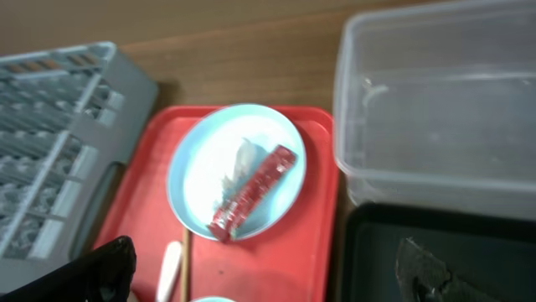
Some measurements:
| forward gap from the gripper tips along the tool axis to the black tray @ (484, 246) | 11.8cm |
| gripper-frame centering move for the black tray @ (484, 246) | right by 20.0cm; down by 11.1cm |
